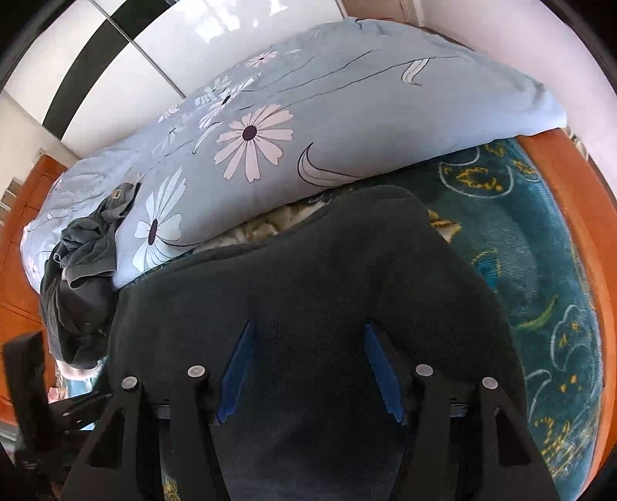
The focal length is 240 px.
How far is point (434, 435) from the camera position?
4.4cm

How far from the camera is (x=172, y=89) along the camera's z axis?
903 millimetres

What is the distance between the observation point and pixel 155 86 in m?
0.848

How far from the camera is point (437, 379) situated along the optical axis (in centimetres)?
6.7

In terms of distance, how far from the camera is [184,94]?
3.152 ft
